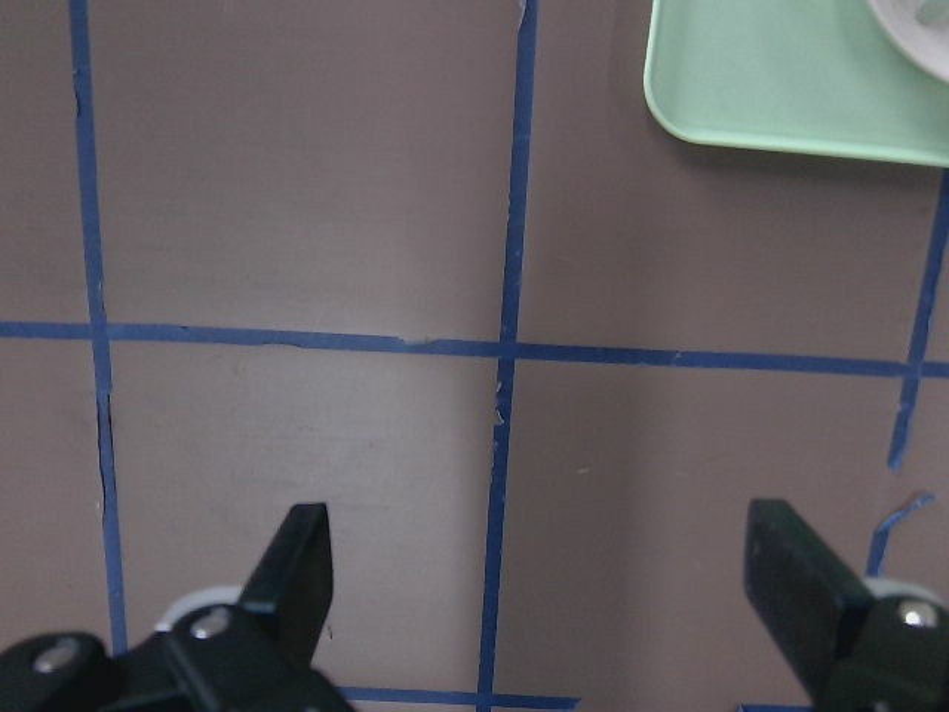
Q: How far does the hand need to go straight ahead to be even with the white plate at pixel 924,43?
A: About 25cm
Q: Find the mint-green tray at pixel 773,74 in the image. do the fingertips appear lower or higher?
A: Lower
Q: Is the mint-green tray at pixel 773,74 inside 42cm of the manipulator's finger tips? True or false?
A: True
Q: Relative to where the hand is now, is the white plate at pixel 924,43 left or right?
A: Right
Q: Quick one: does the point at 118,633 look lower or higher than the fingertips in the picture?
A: Lower
